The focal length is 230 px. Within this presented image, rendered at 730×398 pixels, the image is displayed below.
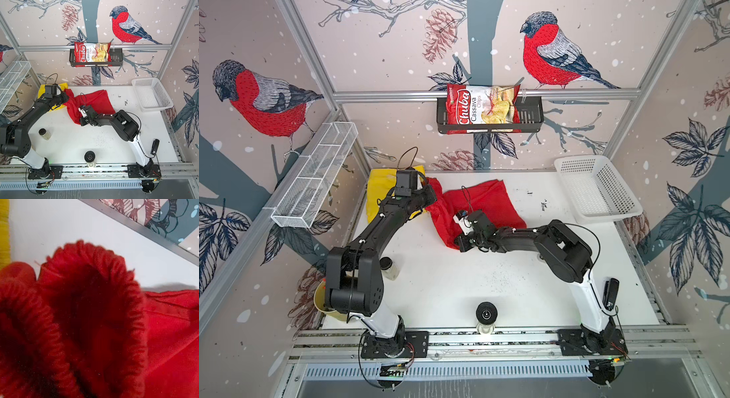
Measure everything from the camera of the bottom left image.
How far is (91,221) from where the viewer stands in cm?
35.2

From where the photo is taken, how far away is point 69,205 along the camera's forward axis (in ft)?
1.12

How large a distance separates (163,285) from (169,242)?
0.369ft

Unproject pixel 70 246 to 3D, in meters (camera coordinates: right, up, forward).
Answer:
(-0.009, 0.015, 0.076)

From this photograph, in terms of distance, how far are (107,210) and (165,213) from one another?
106 millimetres

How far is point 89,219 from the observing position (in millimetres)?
350

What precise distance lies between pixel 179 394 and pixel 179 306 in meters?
0.13

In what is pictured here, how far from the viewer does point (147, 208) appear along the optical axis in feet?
1.36

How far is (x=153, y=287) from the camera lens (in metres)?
0.38

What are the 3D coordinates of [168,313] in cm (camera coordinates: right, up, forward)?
(11.0, -2.3, 35.8)

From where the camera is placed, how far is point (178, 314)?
367 mm

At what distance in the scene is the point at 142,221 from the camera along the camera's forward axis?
0.44 meters

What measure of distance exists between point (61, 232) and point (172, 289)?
20.9 cm

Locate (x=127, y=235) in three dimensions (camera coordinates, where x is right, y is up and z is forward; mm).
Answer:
(46, 94, 382)

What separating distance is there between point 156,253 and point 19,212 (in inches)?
9.12

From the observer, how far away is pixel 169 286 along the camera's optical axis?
0.40m

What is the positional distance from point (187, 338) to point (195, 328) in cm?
2.5

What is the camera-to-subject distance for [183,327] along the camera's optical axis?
37.3cm
